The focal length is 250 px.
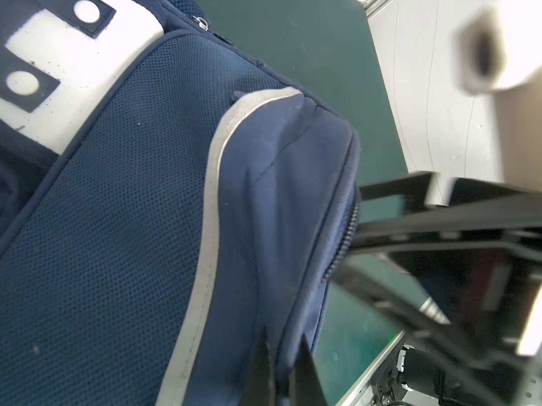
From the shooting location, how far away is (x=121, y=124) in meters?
0.134

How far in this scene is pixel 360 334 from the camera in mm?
405

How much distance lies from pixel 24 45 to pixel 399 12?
763 millimetres

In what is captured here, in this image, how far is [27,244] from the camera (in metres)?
0.113

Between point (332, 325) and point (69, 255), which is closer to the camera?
point (69, 255)

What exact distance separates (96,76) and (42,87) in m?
0.026

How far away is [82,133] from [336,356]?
396 millimetres

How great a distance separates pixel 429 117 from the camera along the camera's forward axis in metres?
0.624

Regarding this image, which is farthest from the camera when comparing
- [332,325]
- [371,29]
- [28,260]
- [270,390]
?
[371,29]

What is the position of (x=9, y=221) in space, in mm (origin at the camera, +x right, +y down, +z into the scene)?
(-119, 8, 116)

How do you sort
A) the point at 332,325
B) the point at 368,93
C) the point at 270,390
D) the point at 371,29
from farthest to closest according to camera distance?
the point at 371,29 → the point at 368,93 → the point at 332,325 → the point at 270,390

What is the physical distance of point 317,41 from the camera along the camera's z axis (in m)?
0.478

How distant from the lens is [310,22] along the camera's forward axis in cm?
47.8

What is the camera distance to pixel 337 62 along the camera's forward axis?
0.511 m

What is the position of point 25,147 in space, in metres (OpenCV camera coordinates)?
(-0.125, -0.027, 0.129)

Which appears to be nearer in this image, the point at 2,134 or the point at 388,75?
the point at 2,134

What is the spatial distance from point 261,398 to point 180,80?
149mm

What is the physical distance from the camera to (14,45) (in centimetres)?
13.0

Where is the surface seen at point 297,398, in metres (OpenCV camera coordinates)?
(0.007, 0.050, 0.066)

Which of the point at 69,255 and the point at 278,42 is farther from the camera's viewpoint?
the point at 278,42

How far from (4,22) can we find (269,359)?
19.5 cm

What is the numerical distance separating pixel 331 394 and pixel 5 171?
1.350 ft

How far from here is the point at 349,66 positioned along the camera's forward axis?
0.539 metres
